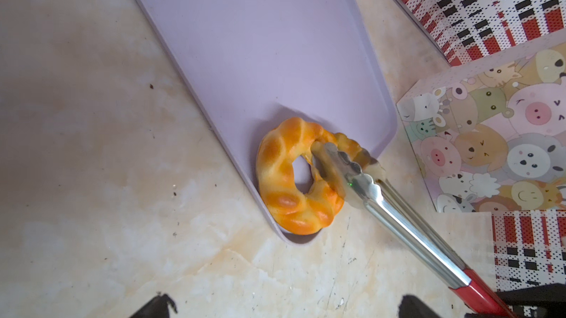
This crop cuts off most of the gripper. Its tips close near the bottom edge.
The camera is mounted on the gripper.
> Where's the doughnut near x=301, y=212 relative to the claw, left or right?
right
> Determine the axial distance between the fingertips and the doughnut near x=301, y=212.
11.1 cm
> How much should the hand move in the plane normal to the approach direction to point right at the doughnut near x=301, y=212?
right 1.8 cm, down 3.5 cm
